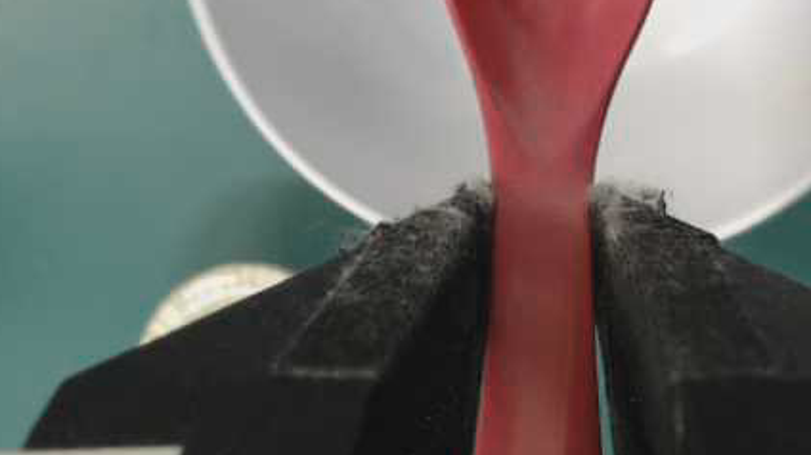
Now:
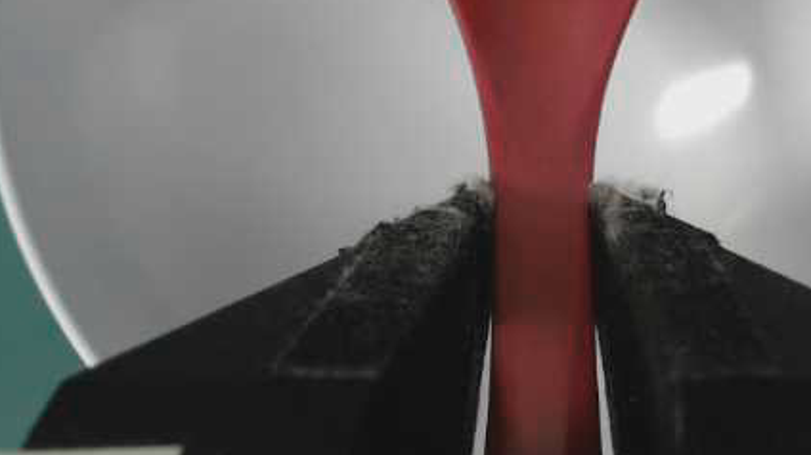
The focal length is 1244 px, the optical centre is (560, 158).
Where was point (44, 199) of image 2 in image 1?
out of view
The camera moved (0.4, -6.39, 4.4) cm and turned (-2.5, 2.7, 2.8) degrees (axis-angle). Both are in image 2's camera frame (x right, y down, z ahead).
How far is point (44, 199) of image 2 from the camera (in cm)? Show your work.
In image 1: out of view, so can't triangulate
Depth ≈ 19.5 cm
